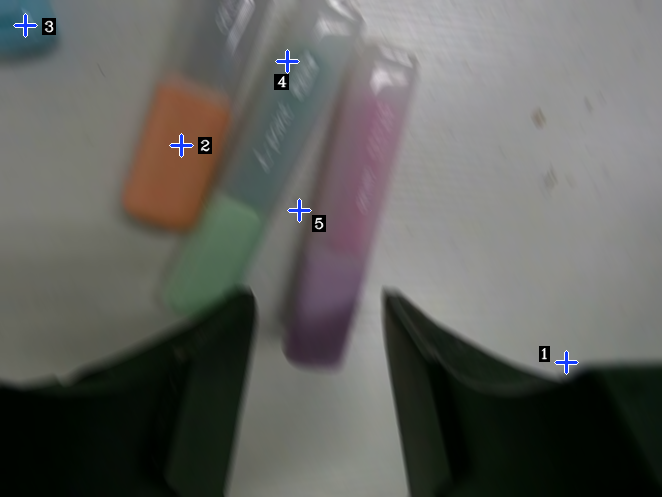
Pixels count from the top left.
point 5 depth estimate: 153 mm
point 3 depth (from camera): 111 mm
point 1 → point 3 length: 253 mm
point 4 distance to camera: 130 mm
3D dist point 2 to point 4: 43 mm
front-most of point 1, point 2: Point 2
